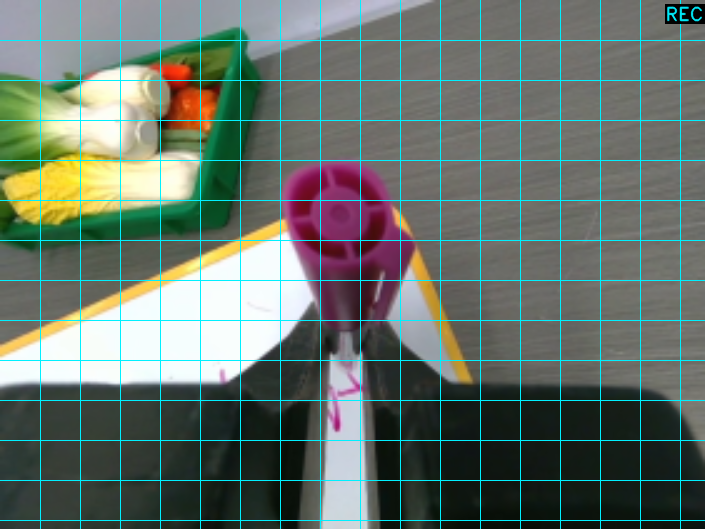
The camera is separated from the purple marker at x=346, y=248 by 5.7 centimeters.
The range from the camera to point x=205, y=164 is 41.7 centimeters.
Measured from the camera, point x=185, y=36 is 55.9 centimeters away.
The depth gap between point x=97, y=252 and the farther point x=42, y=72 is 9.9 centimeters.
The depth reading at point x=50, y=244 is 54.0 centimeters.
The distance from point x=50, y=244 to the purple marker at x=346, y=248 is 61.7 centimeters.
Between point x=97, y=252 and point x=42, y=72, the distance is 31.5 centimeters.
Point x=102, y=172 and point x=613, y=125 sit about 47.6 centimeters from each other.
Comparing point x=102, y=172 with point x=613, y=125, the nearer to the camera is point x=613, y=125.
